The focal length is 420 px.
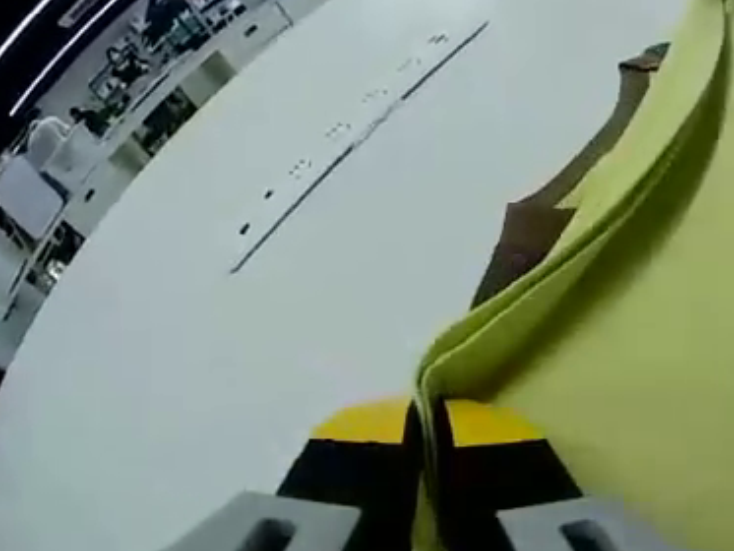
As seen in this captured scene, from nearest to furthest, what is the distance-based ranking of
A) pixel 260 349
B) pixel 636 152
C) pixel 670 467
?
pixel 670 467, pixel 636 152, pixel 260 349

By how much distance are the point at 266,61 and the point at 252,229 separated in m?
0.507

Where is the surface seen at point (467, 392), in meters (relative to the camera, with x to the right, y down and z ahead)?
(0.030, 0.037, 0.123)

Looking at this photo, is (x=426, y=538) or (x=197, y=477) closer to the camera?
(x=426, y=538)

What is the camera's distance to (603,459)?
0.092 m

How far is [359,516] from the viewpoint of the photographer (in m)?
0.066

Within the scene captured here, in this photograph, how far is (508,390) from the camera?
0.393 feet

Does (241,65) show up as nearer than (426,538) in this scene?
No

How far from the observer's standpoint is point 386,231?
0.688 ft

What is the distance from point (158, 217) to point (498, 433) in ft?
1.571

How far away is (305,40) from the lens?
1.937ft

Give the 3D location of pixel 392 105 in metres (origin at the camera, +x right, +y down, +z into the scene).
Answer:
(0.017, -0.124, 0.286)

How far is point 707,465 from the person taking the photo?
2.97 inches

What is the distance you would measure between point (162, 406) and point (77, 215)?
6.450 ft

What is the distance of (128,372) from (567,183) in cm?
32.7

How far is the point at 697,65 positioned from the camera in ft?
0.429

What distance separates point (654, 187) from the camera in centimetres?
12.4

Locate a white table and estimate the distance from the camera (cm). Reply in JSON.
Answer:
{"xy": [264, 294], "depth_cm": 23.9}
